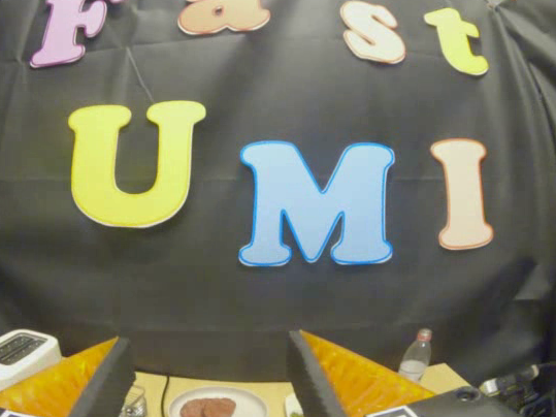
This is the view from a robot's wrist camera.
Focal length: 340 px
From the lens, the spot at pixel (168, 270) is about 70 centimetres away.
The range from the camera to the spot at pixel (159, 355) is 70 centimetres.
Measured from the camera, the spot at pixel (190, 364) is 71 centimetres away.
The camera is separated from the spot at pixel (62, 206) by 66 centimetres.
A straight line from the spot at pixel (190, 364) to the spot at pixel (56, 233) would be 50 centimetres long.
